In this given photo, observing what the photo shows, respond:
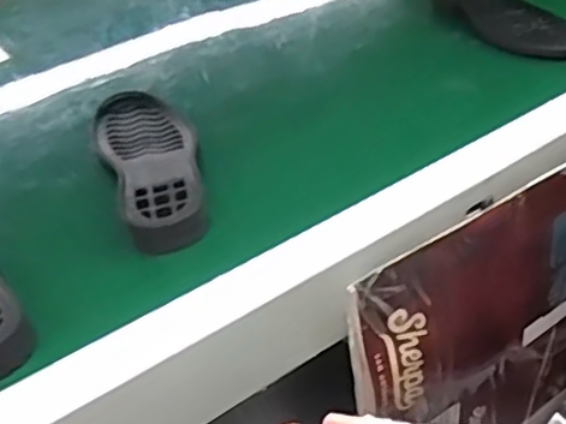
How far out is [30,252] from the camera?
0.543 m

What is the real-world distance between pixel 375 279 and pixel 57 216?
23.9cm

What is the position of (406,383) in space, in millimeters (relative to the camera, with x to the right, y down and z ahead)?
(98, 136, 571)

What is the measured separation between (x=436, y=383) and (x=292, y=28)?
1.288ft

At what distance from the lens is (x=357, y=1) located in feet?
2.664

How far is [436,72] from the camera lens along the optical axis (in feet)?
2.367

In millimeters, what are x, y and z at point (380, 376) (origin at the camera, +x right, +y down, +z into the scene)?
(74, 125, 549)

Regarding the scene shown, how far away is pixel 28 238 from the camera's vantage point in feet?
1.815

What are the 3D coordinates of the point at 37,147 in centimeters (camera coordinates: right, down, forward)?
(-19.7, -5.1, 65.5)

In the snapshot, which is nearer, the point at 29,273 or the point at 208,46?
the point at 29,273

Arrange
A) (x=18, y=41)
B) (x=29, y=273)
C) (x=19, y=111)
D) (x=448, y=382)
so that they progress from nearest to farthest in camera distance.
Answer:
1. (x=29, y=273)
2. (x=448, y=382)
3. (x=19, y=111)
4. (x=18, y=41)

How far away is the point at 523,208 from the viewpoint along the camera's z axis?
22.60 inches

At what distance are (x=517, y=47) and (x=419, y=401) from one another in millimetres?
356

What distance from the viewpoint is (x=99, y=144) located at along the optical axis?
0.637 m

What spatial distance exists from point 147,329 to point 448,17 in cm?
44.7

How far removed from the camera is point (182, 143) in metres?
0.620

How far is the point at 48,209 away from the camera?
57.9 centimetres

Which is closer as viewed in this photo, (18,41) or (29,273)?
(29,273)

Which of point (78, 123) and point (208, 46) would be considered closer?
point (78, 123)

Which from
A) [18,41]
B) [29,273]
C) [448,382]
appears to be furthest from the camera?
[18,41]

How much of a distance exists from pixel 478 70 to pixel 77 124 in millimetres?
369

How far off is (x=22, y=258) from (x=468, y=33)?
463 millimetres

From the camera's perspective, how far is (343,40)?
0.765 meters
